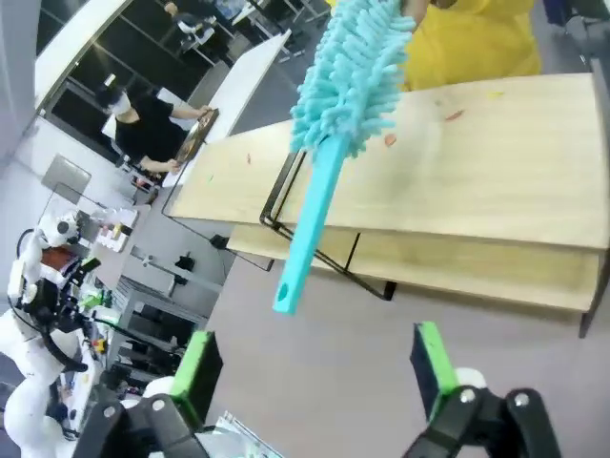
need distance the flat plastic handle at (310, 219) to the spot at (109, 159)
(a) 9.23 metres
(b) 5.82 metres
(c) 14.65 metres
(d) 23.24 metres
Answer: b
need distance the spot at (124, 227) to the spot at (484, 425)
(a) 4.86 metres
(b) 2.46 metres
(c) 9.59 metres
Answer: b
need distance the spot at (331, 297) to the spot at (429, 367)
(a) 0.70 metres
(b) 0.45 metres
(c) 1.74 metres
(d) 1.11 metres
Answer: a
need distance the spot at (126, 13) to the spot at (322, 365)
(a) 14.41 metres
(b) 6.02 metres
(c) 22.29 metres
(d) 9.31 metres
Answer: b
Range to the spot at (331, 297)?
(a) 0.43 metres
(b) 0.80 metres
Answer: b
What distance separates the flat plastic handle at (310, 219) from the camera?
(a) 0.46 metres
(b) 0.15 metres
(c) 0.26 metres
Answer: c
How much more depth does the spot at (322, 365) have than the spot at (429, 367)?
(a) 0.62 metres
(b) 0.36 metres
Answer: a
